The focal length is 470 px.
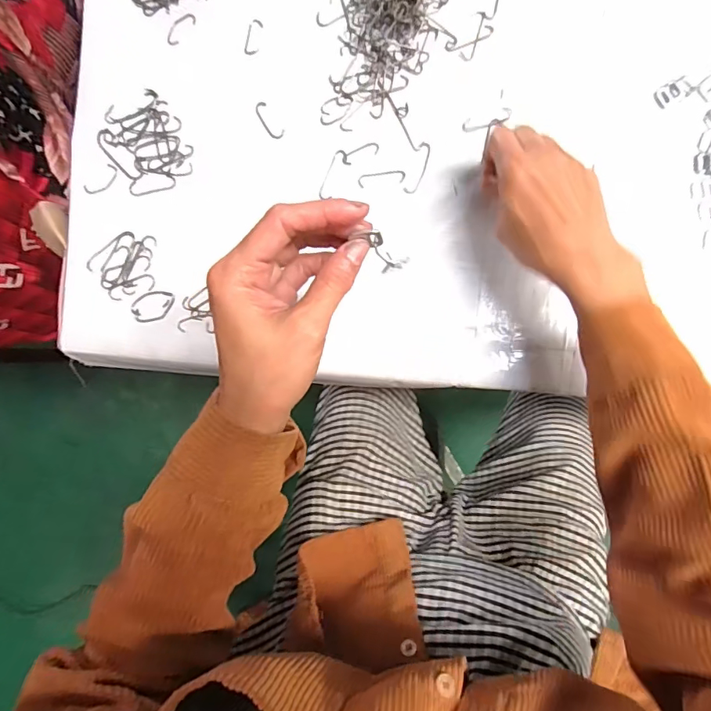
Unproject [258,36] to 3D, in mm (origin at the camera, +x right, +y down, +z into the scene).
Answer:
(-81, -274, 420)

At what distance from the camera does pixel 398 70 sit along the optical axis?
39.8 centimetres

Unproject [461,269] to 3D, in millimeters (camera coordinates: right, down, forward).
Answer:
(90, -70, 385)

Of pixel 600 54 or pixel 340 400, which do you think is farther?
pixel 340 400

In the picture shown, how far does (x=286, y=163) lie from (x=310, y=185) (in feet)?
0.093

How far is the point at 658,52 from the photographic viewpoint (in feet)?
1.202

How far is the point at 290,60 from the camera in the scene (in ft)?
1.361

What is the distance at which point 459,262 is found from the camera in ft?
1.264

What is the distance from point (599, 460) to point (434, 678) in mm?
165

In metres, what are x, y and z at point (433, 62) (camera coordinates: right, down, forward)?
(0.068, -0.245, 0.395)

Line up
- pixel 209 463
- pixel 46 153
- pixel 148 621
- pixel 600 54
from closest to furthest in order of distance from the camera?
pixel 209 463
pixel 148 621
pixel 600 54
pixel 46 153

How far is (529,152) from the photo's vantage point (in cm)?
30.6

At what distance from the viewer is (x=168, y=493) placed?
0.850ft

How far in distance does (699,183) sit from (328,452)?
0.419m

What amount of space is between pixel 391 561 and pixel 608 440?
0.232 m

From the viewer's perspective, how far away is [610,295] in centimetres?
27.0

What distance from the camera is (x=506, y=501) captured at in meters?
0.495

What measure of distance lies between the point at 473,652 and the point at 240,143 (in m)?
0.454

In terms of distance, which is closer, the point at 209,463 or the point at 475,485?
the point at 209,463

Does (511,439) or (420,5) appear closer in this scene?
(420,5)

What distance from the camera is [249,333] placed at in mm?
233

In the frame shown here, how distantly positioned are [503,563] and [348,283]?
0.344 m

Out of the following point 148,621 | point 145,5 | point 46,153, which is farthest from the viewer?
point 46,153
